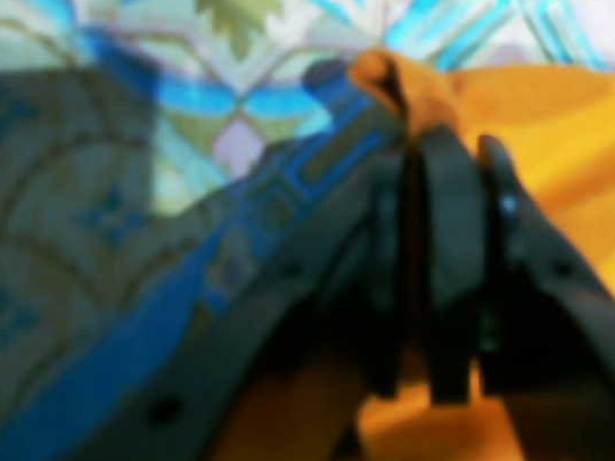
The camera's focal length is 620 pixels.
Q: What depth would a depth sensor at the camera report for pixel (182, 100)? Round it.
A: 13 centimetres, roughly.
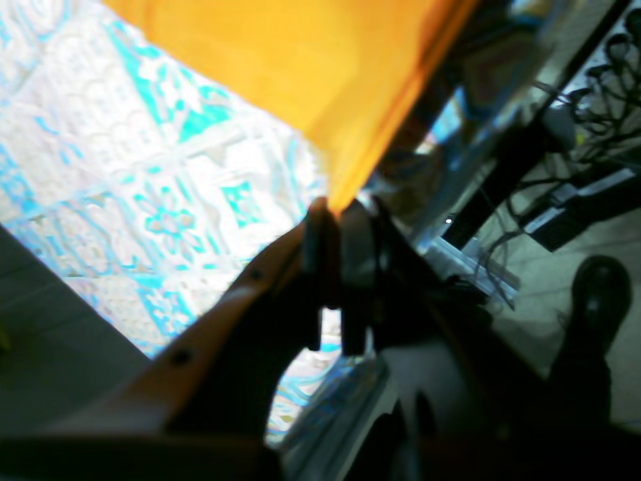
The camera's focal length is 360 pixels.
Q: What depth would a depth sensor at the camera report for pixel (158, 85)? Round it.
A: 22 centimetres, roughly.
